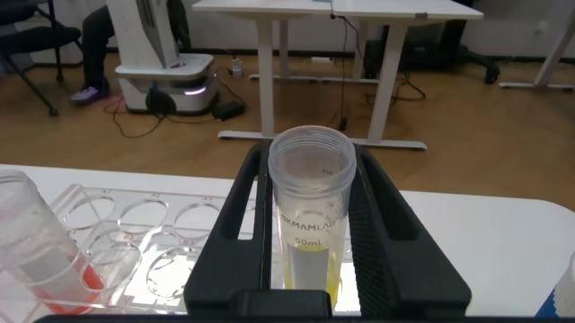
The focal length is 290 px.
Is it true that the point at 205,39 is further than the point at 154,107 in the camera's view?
Yes

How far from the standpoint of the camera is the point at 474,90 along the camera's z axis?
230.6 centimetres

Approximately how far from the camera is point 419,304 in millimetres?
72

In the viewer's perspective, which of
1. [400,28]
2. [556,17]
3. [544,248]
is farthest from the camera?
[556,17]

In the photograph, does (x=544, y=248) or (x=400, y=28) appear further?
(x=400, y=28)

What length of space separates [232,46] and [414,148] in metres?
2.248

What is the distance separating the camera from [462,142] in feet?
5.600

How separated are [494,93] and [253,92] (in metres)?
1.880

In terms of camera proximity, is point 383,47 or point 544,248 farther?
point 383,47

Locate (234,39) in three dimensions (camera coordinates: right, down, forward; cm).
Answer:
(-53.3, -130.5, 302.3)

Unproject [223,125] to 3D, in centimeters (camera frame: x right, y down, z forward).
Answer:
(-39.1, -24.7, 184.0)

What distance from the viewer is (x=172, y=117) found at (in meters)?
1.927

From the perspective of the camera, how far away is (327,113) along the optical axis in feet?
6.491

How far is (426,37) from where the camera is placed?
2688mm

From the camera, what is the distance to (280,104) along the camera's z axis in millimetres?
2090

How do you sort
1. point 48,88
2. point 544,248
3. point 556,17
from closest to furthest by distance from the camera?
point 544,248
point 48,88
point 556,17

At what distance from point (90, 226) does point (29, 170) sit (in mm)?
243

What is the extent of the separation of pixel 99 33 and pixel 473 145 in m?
2.472

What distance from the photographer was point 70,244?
0.508 ft

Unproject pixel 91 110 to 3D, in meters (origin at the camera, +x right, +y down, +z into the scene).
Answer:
(-1.344, -0.371, 2.002)

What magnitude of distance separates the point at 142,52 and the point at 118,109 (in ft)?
1.595

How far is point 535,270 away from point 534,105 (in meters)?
2.520

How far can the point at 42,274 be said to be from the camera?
147 millimetres
